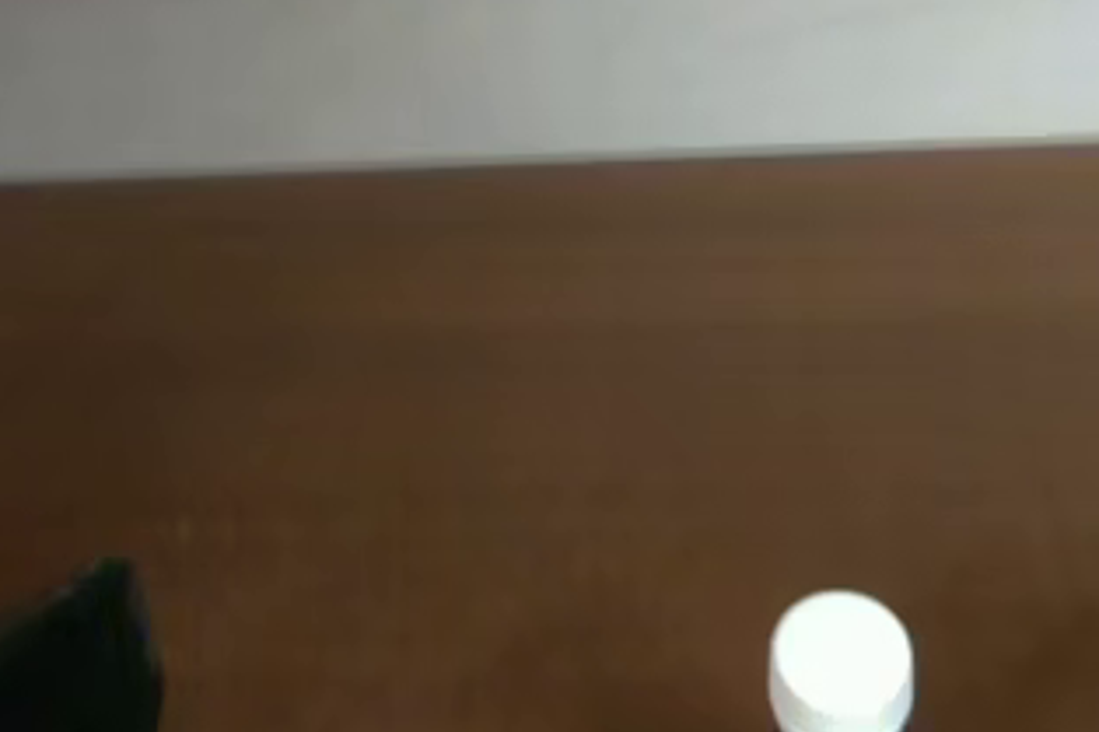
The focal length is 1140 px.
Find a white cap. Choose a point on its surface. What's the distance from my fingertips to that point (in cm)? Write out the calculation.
Where the fingertips would meet: pixel (702, 611), depth ≈ 9.5 cm
White cap: pixel (838, 639), depth ≈ 23.7 cm
Forward = object depth − fingertip depth = 23.7 − 9.5 = 14.2 cm
Right of the fingertips ≈ 2.7 cm
Down from the fingertips ≈ 5.6 cm
Distance = √(forward² + right² + down²) = √(14.2² + 2.7² + 5.6²) = 15.5 cm
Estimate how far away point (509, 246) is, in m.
0.588
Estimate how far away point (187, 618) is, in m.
0.392
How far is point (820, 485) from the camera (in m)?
0.432
